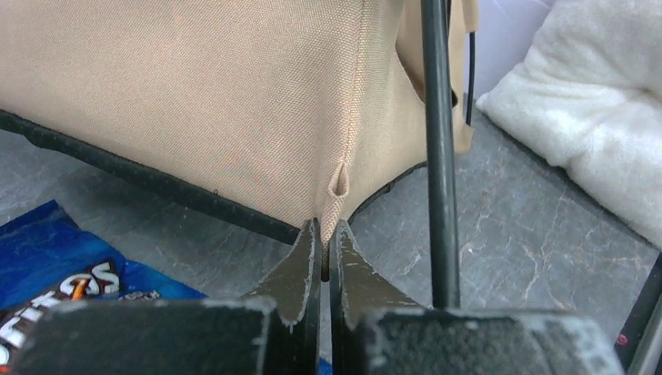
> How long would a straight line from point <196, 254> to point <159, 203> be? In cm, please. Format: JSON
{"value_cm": 7.0}
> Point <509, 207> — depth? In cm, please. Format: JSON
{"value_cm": 48.7}
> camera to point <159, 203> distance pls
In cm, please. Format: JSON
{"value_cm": 37.7}
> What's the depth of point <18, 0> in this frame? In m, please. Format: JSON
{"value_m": 0.194}
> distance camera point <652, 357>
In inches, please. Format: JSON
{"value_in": 14.6}
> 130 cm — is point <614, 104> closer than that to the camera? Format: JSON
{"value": true}
